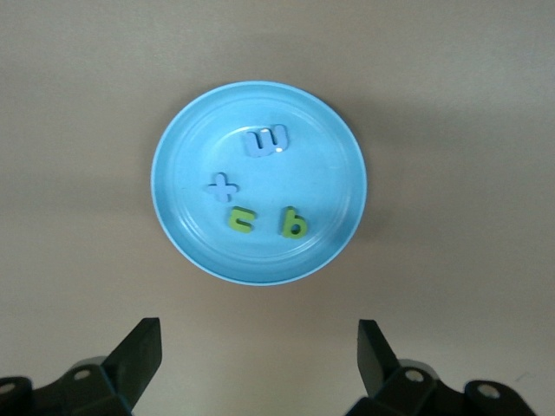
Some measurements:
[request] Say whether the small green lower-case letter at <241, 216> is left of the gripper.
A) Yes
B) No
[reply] A) Yes
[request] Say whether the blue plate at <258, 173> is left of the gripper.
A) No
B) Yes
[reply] B) Yes
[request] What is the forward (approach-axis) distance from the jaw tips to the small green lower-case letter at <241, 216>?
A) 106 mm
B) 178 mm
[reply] B) 178 mm
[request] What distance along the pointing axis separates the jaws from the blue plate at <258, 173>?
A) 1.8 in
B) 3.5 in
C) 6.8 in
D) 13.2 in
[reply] C) 6.8 in
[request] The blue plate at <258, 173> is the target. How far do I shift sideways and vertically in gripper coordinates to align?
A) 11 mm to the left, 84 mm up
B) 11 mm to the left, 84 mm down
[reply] A) 11 mm to the left, 84 mm up
